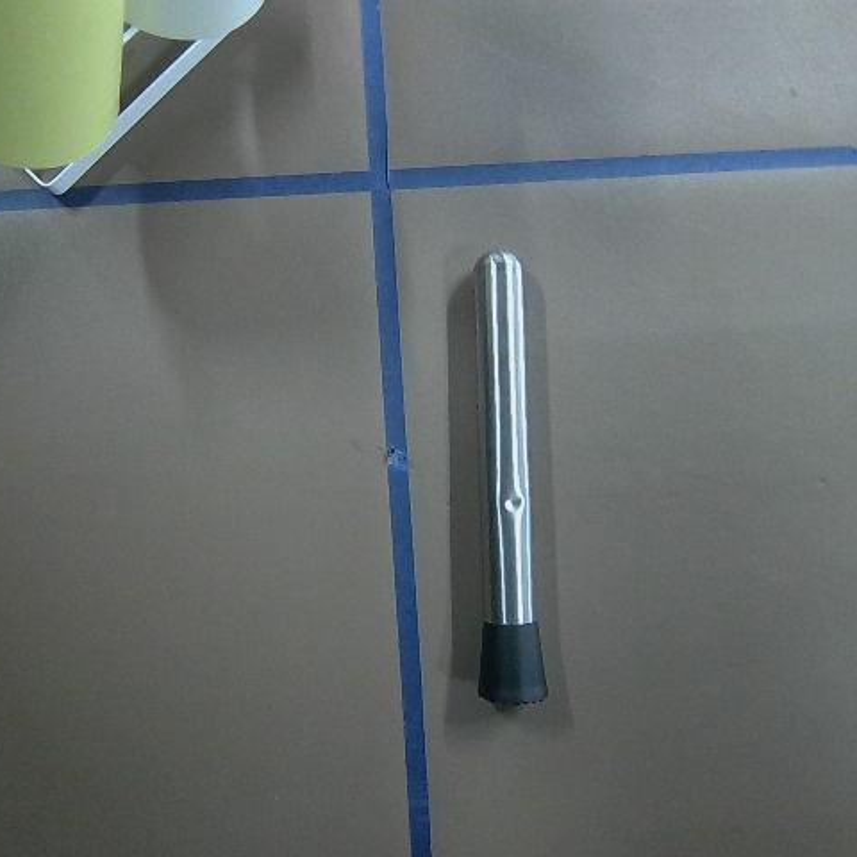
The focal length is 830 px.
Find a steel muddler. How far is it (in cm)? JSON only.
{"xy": [504, 482], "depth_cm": 38.1}
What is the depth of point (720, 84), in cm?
40.6
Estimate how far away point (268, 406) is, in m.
0.397
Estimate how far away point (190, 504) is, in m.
0.395
